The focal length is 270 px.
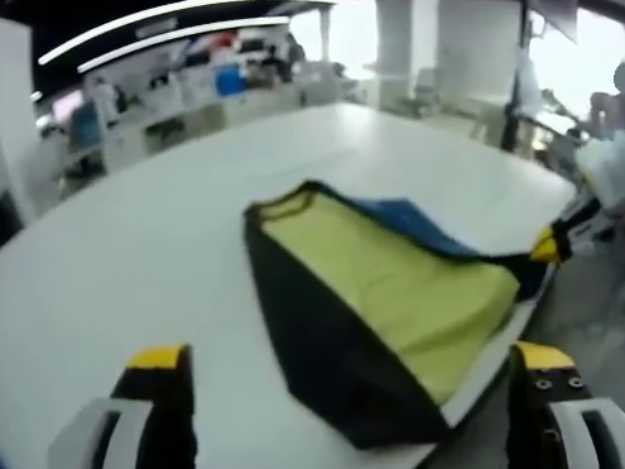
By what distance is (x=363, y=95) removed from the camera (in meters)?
2.376

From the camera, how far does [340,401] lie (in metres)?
0.214

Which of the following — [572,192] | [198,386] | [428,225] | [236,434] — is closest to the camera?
[236,434]

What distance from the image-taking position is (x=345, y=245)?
0.403 m

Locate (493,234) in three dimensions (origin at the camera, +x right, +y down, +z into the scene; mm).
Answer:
(315, -1, 398)

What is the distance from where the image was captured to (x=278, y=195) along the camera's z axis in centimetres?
55.3

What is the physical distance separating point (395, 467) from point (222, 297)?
11.35 inches

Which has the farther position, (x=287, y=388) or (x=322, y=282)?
(x=322, y=282)

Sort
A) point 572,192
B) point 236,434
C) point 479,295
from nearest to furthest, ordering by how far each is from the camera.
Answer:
point 236,434, point 479,295, point 572,192

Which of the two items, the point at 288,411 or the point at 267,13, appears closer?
the point at 288,411

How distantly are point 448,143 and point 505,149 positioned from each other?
14.31 inches

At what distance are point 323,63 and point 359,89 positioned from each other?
1.818ft

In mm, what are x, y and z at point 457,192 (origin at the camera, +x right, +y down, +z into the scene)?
(308, -91, 514)

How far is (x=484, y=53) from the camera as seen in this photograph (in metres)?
2.961

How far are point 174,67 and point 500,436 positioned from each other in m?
6.446

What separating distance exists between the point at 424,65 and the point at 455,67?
0.611 metres

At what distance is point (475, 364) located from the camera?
0.229 meters

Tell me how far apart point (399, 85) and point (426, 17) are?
1386 mm

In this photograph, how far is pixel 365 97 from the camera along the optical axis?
8.078 ft

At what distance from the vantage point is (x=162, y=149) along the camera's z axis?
356.3cm

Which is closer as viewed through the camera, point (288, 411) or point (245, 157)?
point (288, 411)

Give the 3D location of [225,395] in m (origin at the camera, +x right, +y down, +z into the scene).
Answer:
(-0.097, 0.165, 0.237)

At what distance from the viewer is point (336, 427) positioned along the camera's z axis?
19.4 centimetres
